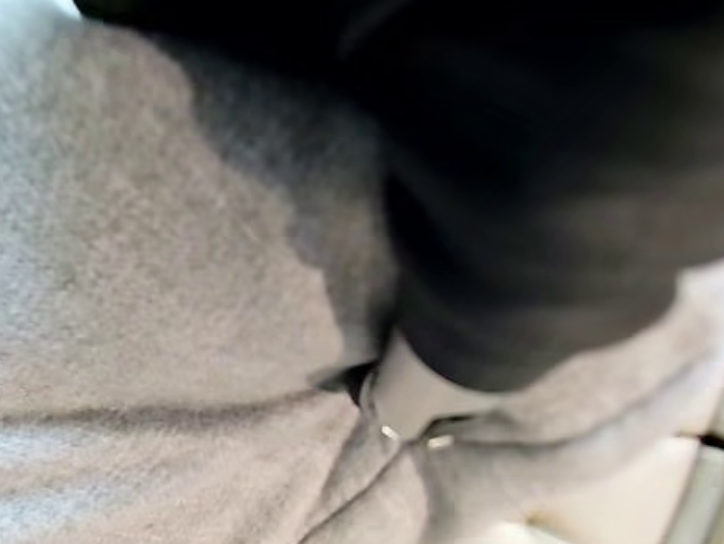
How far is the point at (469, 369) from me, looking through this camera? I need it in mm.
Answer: 83 millimetres
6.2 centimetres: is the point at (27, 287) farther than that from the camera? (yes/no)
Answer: Yes
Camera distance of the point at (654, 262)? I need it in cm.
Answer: 6.0 centimetres
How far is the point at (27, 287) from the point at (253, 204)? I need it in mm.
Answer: 37 millimetres
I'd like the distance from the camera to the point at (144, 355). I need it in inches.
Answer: 3.3 inches
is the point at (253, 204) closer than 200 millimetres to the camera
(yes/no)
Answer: Yes
